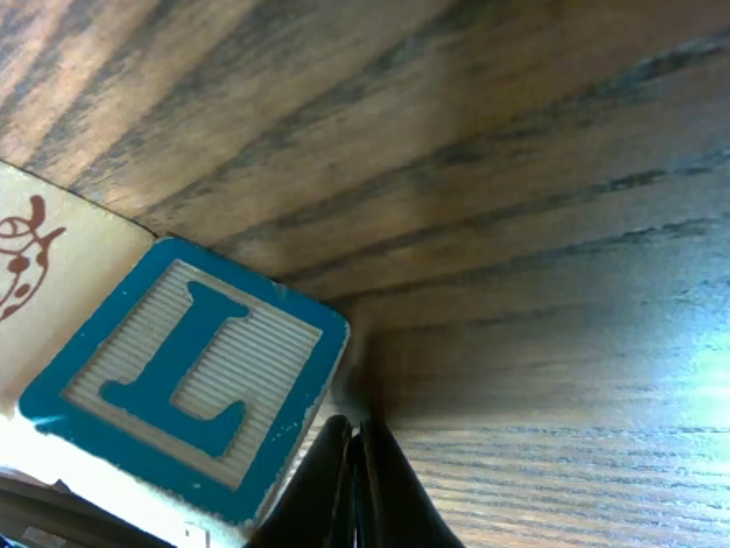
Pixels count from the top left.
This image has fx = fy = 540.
Q: Let's figure out how wide the teal-lettered block @ (181, 385) is.
a: 6.5 centimeters
b: 3.0 centimeters
A: b
